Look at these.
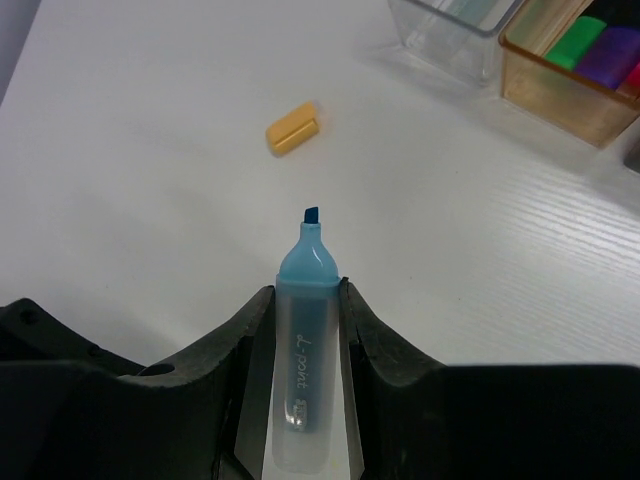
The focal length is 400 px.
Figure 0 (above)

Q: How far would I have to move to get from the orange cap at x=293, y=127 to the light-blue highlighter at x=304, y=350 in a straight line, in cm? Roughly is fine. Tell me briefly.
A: Looks like 20 cm.
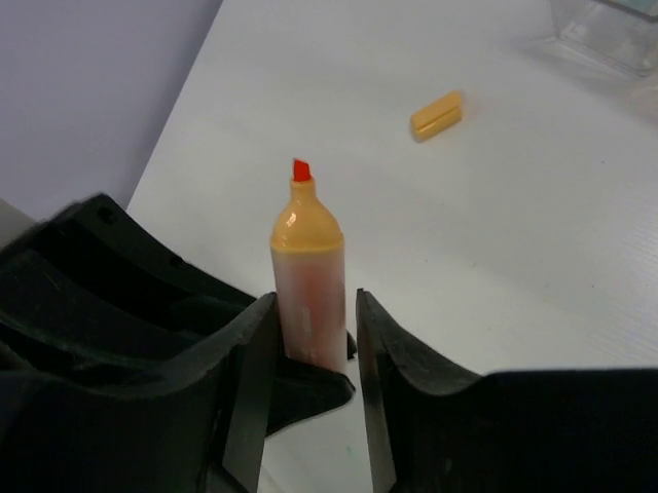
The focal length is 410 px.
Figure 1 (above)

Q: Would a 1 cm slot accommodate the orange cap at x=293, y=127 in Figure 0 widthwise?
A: No.
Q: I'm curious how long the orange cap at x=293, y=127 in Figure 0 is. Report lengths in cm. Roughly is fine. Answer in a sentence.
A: I'd guess 4 cm.
